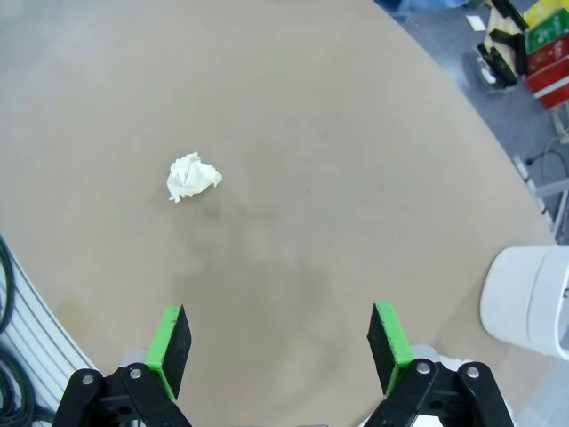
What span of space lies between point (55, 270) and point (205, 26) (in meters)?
0.35

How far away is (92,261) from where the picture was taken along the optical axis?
313 millimetres

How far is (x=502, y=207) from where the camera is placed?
0.39 metres

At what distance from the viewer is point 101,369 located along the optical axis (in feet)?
1.00

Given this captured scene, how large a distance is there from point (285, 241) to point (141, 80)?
0.26 meters

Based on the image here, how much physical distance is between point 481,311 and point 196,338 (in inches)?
14.28

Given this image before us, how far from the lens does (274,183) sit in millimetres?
347

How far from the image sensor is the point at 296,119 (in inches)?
14.03

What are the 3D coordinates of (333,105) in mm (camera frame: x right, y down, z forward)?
(57, -137, 364)

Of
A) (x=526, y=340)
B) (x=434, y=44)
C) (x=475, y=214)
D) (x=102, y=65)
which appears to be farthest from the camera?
(x=434, y=44)

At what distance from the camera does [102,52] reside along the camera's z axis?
1.081 ft

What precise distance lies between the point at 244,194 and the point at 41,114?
0.29 meters

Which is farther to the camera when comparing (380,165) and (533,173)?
(533,173)

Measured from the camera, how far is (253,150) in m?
0.35

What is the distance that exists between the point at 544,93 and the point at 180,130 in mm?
2220

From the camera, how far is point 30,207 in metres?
0.30

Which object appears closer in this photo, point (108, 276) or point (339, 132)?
point (108, 276)

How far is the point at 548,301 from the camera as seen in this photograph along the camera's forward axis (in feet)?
0.84

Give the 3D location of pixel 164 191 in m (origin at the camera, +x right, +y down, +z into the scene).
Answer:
(-0.130, -0.031, 0.331)

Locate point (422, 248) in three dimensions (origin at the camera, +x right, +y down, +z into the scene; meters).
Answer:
(0.166, 0.034, 0.367)

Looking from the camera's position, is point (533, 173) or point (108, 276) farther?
point (533, 173)

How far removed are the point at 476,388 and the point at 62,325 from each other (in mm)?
397

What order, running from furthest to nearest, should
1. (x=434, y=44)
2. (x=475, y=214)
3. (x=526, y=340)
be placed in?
(x=434, y=44)
(x=475, y=214)
(x=526, y=340)
